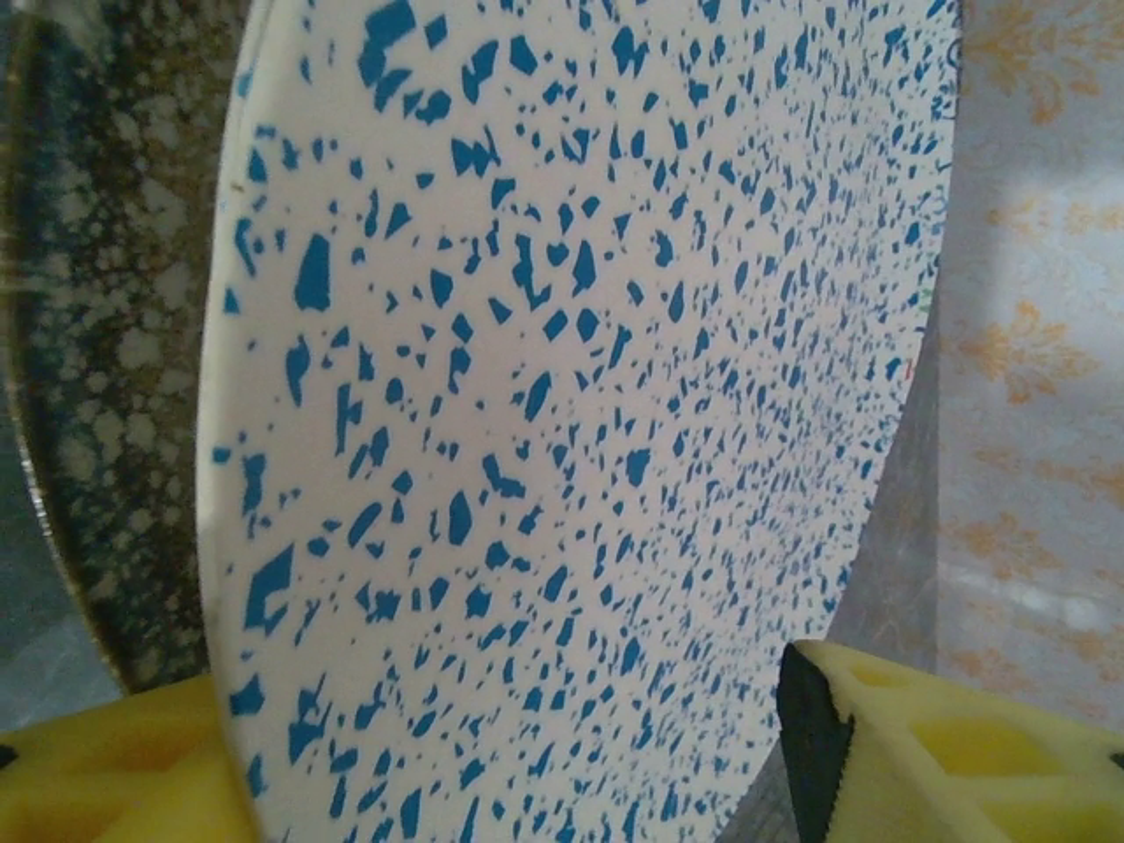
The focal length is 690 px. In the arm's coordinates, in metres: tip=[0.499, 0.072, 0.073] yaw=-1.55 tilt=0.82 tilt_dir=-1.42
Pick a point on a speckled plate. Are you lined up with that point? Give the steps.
Speckled plate: at (571, 273)
Where the gripper would land if lowered vertically: (496, 636)
Offset right in the picture: about 0.021 m
Offset up in the picture: about 0.051 m
Picture right, in the arm's axes = (cos(yaw), sin(yaw)) = (cos(-1.55), sin(-1.55)) = (0.021, -1.000)
Picture up, in the arm's axes = (-sin(yaw), cos(yaw)) = (1.000, 0.021)
Move = offset right * picture right + offset up * picture up = 0.021 * (0.021, -1.000) + 0.051 * (1.000, 0.021) = (0.051, -0.020) m
Goal = tip + move = (0.499, 0.072) + (0.051, -0.020) = (0.550, 0.052) m
Distance to move = sqrt(0.051^2 + (-0.020)^2) = 0.055 m
Lined up (within 0.02 m)? 0.055 >= 0.02, so no
